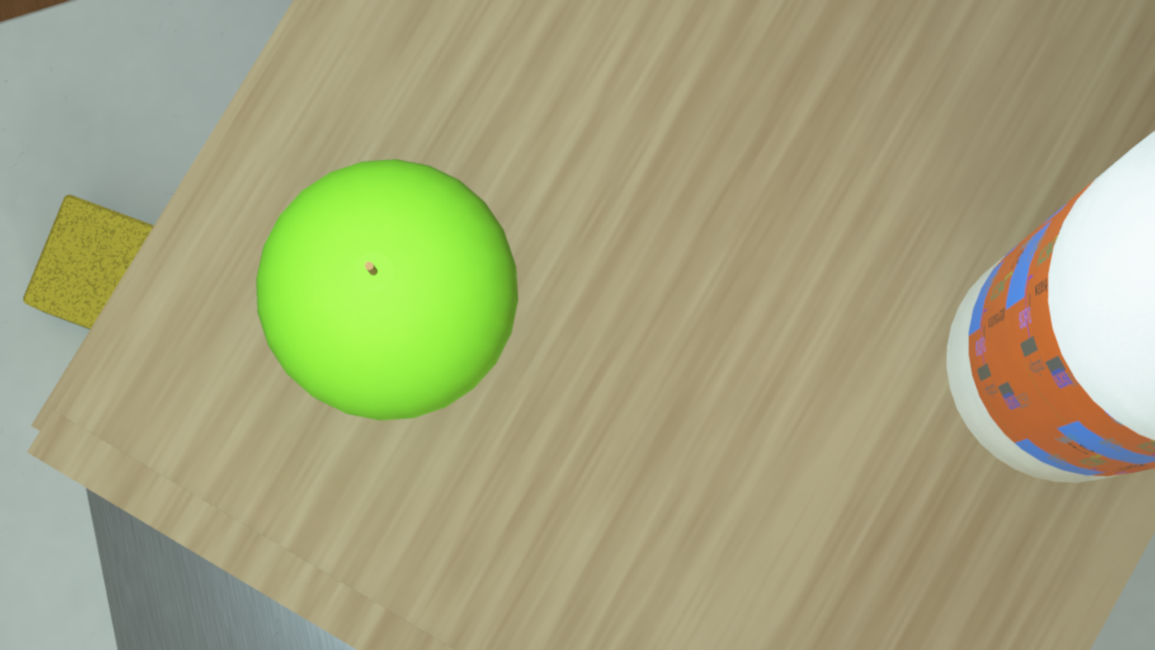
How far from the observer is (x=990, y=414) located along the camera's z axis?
1.920ft

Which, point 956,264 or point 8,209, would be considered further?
point 8,209

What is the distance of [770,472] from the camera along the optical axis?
0.626m

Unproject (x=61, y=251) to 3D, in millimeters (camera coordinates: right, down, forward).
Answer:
(-278, -40, 1076)

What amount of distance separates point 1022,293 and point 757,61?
162mm

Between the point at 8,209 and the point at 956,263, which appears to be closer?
the point at 956,263

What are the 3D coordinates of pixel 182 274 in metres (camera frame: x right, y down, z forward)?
(-0.126, -0.016, 0.638)

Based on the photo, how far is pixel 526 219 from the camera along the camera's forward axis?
63.8 cm

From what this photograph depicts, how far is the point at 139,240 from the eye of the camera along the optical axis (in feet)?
3.529

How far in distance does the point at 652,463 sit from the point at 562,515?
0.107 ft

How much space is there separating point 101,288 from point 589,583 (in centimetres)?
52.9

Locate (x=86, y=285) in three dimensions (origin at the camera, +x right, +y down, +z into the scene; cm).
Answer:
(-26.4, -2.1, 107.3)

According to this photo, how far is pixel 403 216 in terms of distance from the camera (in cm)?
56.9

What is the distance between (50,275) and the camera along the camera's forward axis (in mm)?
1074

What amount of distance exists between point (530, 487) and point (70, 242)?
0.527 metres

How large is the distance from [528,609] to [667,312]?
0.103 meters

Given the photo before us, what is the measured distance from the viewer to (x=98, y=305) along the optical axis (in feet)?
3.515

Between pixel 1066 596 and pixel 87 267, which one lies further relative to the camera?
pixel 87 267

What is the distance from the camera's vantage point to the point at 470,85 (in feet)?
2.112

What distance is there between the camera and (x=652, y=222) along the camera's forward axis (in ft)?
2.089

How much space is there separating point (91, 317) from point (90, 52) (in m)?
0.161
